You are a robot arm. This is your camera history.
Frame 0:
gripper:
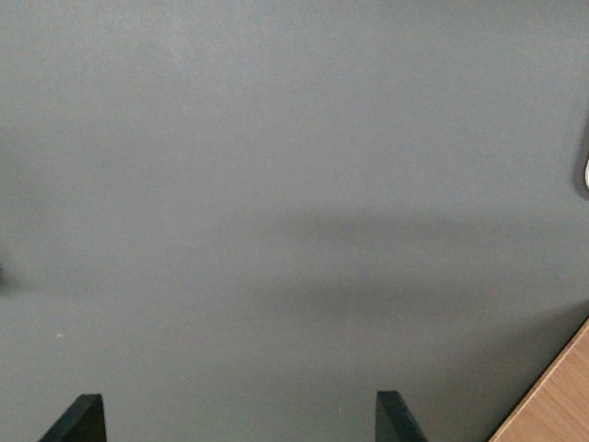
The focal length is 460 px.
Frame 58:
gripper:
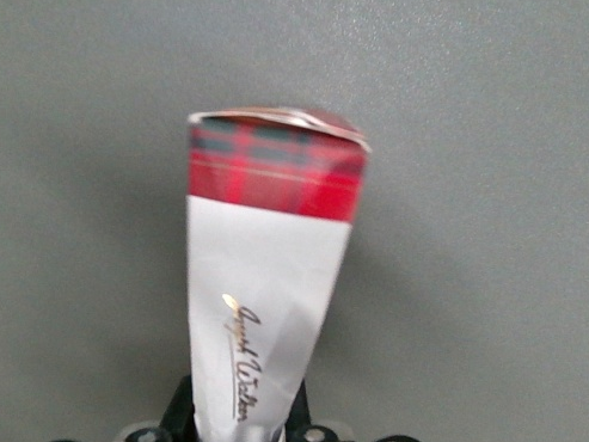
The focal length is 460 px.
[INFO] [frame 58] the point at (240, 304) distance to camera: 0.116 m
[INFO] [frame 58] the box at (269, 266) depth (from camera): 0.116 m
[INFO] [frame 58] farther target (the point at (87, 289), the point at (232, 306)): The point at (87, 289)
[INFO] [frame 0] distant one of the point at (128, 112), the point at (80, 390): The point at (80, 390)
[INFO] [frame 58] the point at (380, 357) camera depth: 0.235 m
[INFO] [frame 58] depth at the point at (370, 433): 0.246 m
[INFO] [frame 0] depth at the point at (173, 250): 0.564 m
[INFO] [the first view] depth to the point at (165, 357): 0.601 m
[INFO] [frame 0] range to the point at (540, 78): 0.527 m
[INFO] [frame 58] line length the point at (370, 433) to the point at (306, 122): 0.169 m
